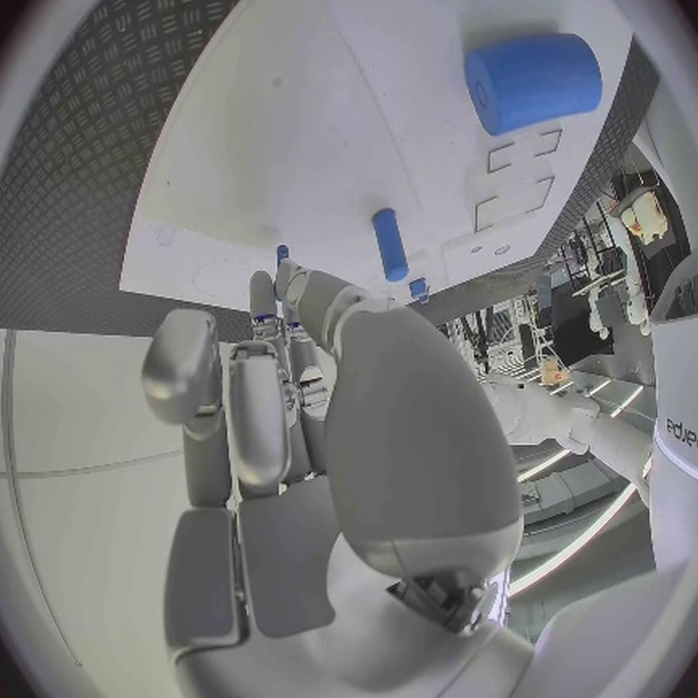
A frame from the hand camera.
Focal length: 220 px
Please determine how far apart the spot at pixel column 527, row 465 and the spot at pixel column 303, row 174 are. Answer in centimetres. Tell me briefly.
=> Somewhere around 347.9 cm.
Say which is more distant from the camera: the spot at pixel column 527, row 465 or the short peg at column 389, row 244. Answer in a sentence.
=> The spot at pixel column 527, row 465 is the more distant one.
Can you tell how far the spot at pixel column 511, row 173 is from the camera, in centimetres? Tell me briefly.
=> Around 10.4 cm.
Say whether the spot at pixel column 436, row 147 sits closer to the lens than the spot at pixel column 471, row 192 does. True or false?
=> true
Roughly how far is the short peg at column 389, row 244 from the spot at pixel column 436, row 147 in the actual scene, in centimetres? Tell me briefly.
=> approx 5.8 cm
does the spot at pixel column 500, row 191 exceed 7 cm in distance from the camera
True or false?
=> true
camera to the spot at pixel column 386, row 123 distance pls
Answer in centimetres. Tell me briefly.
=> Depth: 8.6 cm.
